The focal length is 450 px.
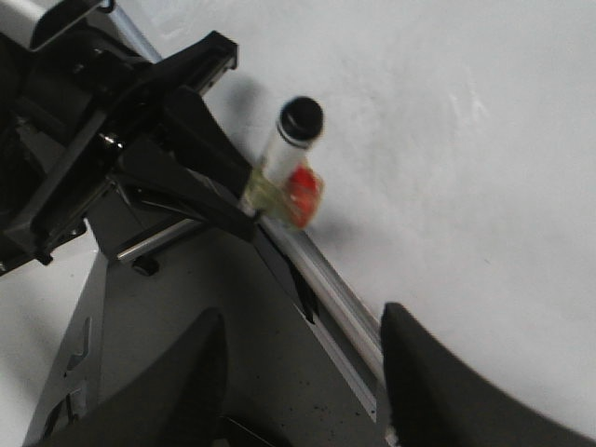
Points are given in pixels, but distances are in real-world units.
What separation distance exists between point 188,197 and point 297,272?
0.308 feet

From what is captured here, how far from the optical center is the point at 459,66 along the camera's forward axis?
0.723 feet

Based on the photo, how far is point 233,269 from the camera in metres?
1.371

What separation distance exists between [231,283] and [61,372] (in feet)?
3.018

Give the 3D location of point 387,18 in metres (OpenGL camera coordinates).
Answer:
(0.047, 0.107, -0.250)

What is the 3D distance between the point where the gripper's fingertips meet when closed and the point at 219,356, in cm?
2.4

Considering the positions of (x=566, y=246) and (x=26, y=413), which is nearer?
(x=566, y=246)

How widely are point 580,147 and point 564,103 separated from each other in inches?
0.76

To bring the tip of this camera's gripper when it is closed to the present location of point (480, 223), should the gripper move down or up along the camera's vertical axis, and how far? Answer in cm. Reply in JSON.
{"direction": "up", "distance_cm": 2.8}

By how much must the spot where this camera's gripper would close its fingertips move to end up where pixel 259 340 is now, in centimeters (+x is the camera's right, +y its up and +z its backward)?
(-11.5, -31.1, -111.8)

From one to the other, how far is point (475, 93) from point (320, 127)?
102mm

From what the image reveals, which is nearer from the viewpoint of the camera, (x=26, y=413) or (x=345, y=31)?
(x=345, y=31)

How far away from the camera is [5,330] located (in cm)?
42.8

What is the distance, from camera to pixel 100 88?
215 mm

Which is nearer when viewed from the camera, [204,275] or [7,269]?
[7,269]

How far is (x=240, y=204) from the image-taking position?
0.230 m

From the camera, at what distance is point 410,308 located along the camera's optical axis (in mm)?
239

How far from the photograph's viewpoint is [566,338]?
0.186 meters

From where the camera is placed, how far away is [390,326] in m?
0.099

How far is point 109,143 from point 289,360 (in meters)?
1.048

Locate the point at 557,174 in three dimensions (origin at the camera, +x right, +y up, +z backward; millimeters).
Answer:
(105, 16, -190)

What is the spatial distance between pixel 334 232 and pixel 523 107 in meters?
0.122

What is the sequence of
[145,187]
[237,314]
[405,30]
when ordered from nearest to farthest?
[145,187] → [405,30] → [237,314]

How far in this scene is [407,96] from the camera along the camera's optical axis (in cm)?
24.1

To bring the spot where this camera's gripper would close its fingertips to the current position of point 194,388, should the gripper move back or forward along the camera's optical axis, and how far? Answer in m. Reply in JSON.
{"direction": "back", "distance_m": 0.033}

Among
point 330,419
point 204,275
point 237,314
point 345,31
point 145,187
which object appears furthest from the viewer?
point 204,275

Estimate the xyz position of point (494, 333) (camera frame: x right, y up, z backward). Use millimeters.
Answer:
(87, -54, -207)
